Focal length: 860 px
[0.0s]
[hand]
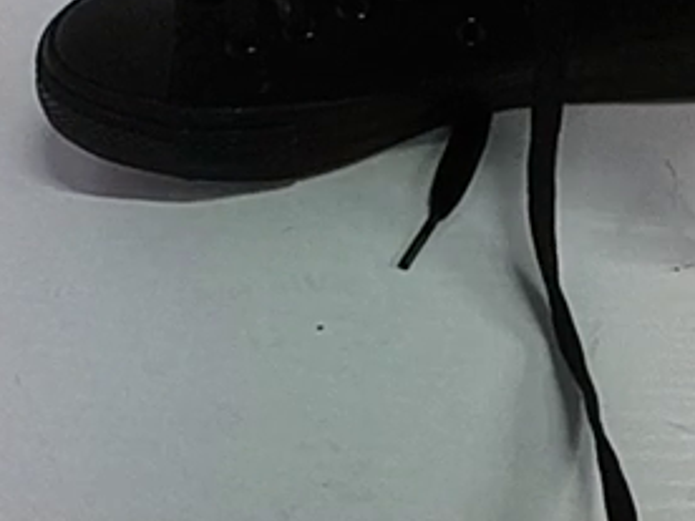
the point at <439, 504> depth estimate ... 19.4 centimetres
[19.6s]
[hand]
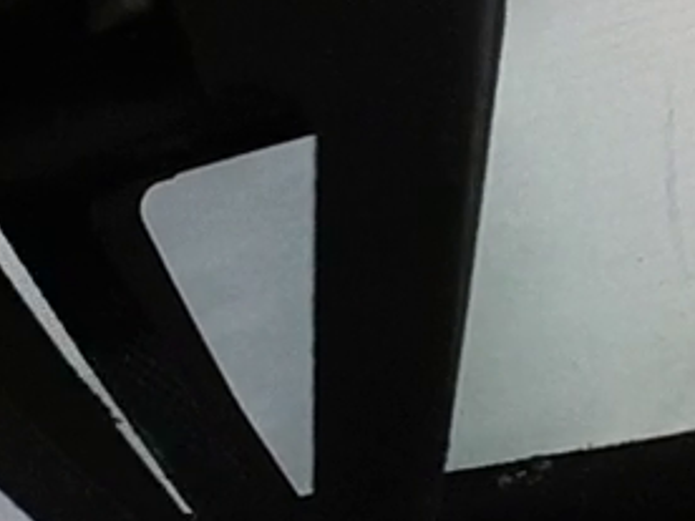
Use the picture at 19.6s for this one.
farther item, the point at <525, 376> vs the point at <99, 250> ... the point at <525, 376>
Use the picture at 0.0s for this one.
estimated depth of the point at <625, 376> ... 20.6 centimetres
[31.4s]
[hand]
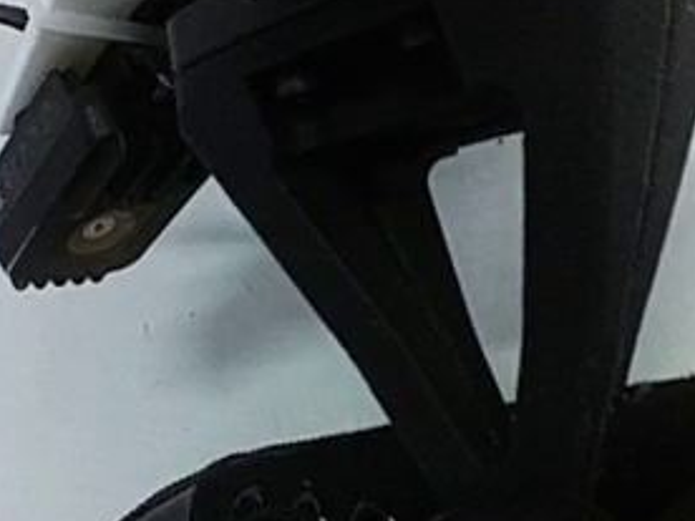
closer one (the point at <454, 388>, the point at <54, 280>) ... the point at <454, 388>
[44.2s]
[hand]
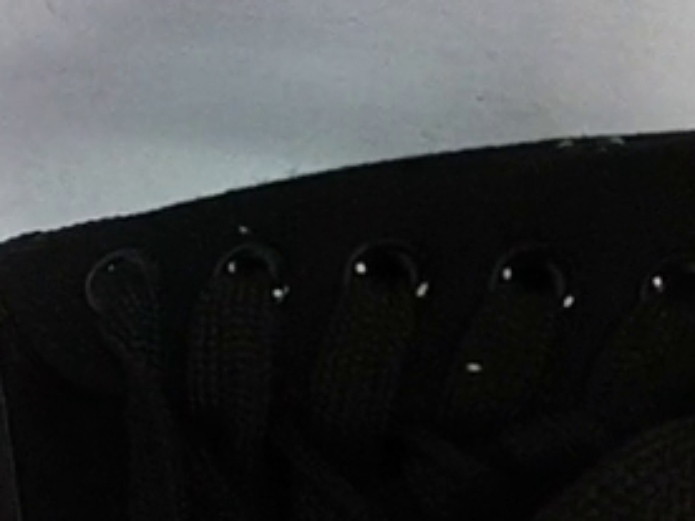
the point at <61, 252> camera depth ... 10.6 centimetres
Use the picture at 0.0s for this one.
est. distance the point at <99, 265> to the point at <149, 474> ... 7.1 centimetres
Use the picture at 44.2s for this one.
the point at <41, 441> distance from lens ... 10.0 centimetres
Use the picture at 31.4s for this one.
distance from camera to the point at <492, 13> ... 8.7 centimetres
